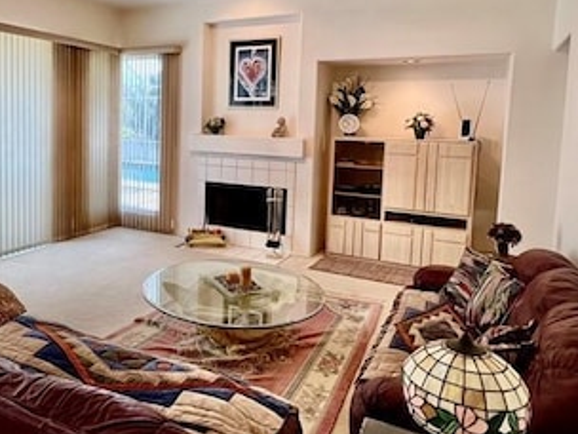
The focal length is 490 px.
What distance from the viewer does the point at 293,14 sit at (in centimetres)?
512

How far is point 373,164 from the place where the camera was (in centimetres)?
556

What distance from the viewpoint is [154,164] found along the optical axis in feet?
19.5

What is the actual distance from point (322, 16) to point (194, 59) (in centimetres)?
153

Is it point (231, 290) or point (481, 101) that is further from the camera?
point (481, 101)

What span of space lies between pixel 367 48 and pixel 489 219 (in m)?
2.08

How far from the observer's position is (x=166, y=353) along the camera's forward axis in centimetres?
304

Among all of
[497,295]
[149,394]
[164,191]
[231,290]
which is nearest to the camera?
[149,394]

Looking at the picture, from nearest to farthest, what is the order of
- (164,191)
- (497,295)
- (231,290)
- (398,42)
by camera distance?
(497,295) < (231,290) < (398,42) < (164,191)

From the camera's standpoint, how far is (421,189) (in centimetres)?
515

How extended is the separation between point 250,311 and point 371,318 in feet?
3.94

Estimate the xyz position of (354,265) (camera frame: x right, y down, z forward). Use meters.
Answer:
(0.58, 0.45, 5.27)

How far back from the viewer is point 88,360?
6.27 feet

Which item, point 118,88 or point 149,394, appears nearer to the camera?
point 149,394

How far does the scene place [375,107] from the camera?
220 inches

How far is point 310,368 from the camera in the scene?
308 cm

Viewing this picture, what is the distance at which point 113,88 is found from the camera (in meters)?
5.92

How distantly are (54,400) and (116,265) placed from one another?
3.66m

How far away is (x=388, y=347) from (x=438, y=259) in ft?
9.32

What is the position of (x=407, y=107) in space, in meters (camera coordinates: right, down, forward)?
(1.18, -1.19, 5.49)

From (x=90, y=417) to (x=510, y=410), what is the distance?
927 mm

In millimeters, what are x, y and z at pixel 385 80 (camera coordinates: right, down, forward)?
(971, -1495, 5516)
